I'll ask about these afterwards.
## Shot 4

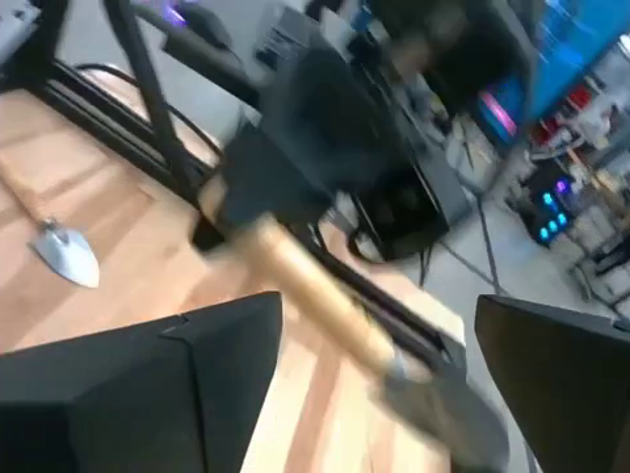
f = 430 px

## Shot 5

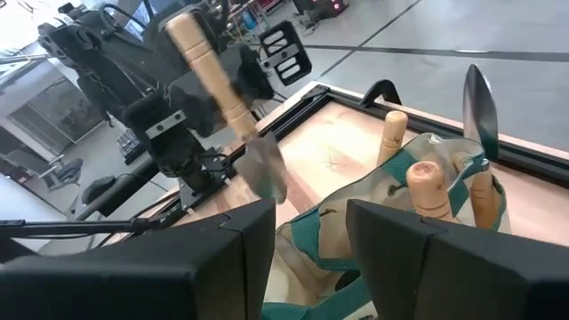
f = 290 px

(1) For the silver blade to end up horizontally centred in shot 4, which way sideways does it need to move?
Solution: right
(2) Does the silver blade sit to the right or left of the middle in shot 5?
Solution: right
